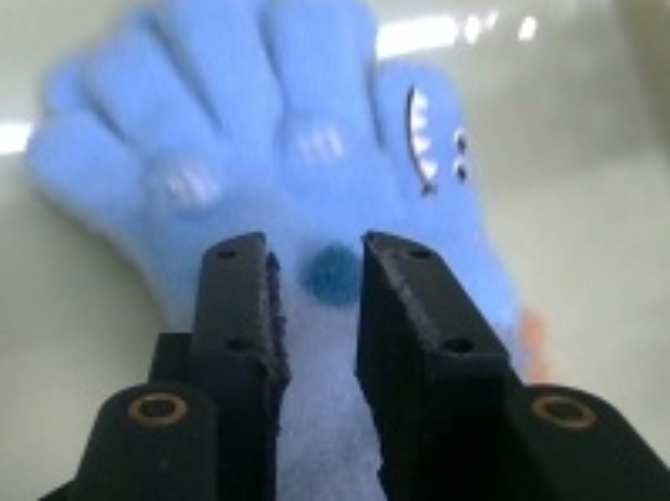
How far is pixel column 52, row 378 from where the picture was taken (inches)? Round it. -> approximately 6 inches
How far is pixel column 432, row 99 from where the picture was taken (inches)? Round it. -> approximately 7 inches
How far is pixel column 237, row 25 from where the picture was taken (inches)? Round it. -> approximately 6 inches
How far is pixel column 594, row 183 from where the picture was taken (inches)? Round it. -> approximately 8 inches
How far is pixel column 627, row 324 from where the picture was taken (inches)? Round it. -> approximately 8 inches
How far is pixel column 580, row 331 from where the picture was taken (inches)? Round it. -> approximately 7 inches
